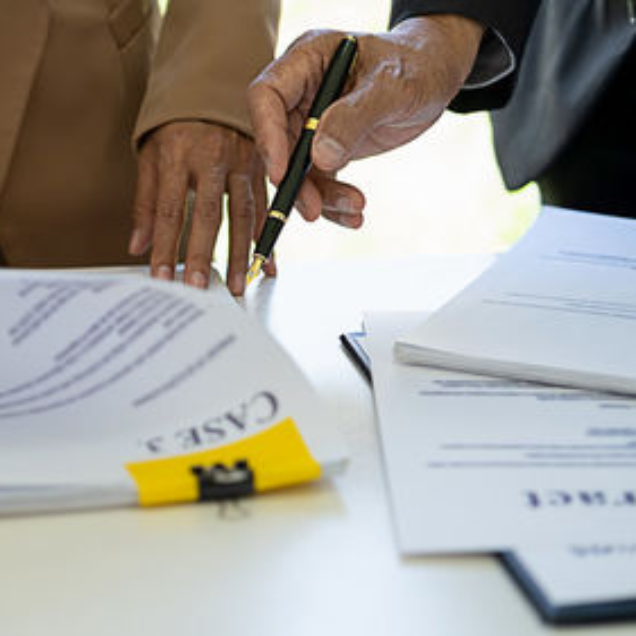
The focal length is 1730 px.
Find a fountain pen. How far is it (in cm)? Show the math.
Position in the image: (304, 152)
Opposite edges: (247, 284), (351, 37)
Span in the image = √((351 − 247)² + (284 − 37)²) = 268 px
Actual span ≈ 13.3 cm
Distance from the camera = focal length × actual span ÷ span in the image = 1730 × 13.3 ÷ 268 = 85.9 cm
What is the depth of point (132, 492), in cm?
67.6
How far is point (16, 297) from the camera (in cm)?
71.4
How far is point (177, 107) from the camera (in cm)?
88.5
